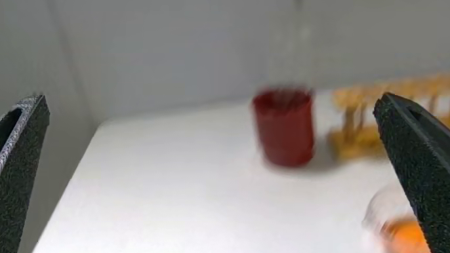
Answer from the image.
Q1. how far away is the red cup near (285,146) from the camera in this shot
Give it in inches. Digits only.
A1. 21.2

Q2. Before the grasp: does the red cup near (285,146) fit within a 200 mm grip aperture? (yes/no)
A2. Yes.

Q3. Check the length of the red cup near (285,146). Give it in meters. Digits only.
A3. 0.106

